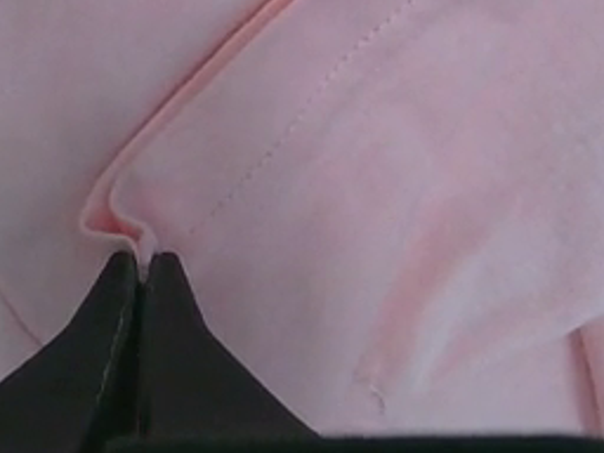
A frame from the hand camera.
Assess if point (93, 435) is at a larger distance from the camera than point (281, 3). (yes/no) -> no
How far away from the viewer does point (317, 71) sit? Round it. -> roughly 16 centimeters
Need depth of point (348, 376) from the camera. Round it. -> roughly 18 centimeters
